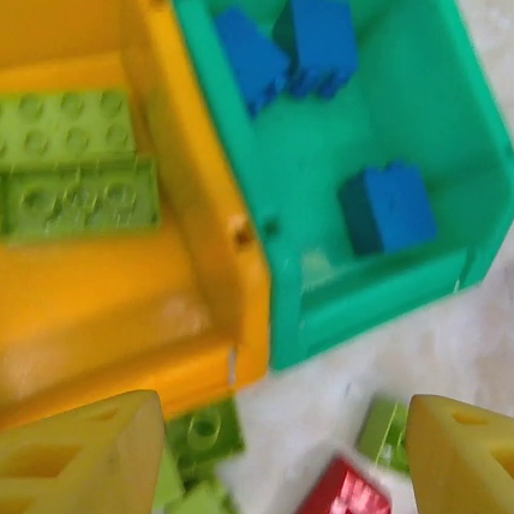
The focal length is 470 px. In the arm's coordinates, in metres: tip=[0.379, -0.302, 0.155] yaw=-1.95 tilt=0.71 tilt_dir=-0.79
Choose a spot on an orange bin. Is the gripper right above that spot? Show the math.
Orange bin: pixel (193, 372)
Where the gripper would land: (204, 376)
Error right in the image ~ -0.004 m
Error up in the image ~ 0.002 m
Image right, in the arm's axes = (cos(yaw), sin(yaw)) = (cos(-1.95), sin(-1.95)) = (-0.370, -0.929)
Image up, in the arm's axes = (-sin(yaw), cos(yaw)) = (0.929, -0.370)
Move = error right * image right + error up * image up = -0.004 * (-0.370, -0.929) + 0.002 * (0.929, -0.370) = (0.003, 0.003) m
Target = tip + move = (0.379, -0.302) + (0.003, 0.003) = (0.382, -0.299) m
Distance to move = sqrt(0.003**2 + 0.003**2) = 0.004 m
Lined up (within 0.02 m)? 0.004 < 0.02, so yes
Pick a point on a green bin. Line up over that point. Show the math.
Green bin: pixel (386, 300)
Where the gripper would land: (204, 376)
Error right in the image ~ 0.080 m
Error up in the image ~ 0.031 m
Image right, in the arm's axes = (cos(yaw), sin(yaw)) = (cos(-1.95), sin(-1.95)) = (-0.370, -0.929)
Image up, in the arm's axes = (-sin(yaw), cos(yaw)) = (0.929, -0.370)
Move = error right * image right + error up * image up = 0.080 * (-0.370, -0.929) + 0.031 * (0.929, -0.370) = (-0.001, -0.086) m
Target = tip + move = (0.379, -0.302) + (-0.001, -0.086) = (0.378, -0.388) m
Distance to move = sqrt((-0.001)**2 + (-0.086)**2) = 0.086 m
Lined up before moving (within 0.02 m)? 0.086 >= 0.02, so no
